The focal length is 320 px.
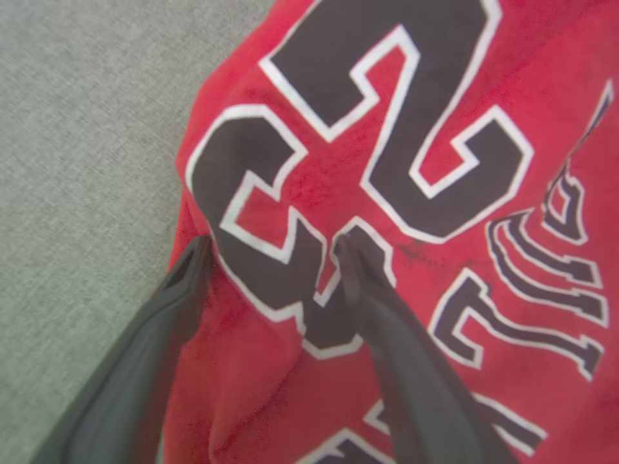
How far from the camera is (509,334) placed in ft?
0.362

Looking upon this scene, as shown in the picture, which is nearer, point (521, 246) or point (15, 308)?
point (15, 308)

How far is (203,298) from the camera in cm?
8.7

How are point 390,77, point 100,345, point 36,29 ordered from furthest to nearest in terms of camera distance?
1. point 36,29
2. point 100,345
3. point 390,77

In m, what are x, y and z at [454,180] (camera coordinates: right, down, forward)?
(0.043, -0.015, 0.095)

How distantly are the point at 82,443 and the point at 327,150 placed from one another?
80mm

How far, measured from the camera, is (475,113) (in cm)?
8.7

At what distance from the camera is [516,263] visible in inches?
4.68

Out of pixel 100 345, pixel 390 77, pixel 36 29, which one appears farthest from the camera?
pixel 36 29

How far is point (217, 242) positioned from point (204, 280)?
1.4 centimetres

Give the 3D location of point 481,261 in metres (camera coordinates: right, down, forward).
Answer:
(0.060, 0.010, 0.113)

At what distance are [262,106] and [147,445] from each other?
8.1 centimetres

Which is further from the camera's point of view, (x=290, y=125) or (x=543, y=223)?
(x=543, y=223)

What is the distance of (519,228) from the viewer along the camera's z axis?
0.400 feet

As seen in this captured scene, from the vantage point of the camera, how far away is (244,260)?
0.267 ft

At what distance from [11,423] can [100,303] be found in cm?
4.5

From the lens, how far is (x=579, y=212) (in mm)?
130

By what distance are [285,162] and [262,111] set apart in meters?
0.015

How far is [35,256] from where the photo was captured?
0.325 feet

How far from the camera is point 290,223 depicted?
0.087 metres

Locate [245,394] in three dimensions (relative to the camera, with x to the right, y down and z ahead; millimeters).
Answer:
(-19, 48, 92)

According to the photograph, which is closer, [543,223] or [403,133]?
[403,133]

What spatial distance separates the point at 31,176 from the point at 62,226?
23mm
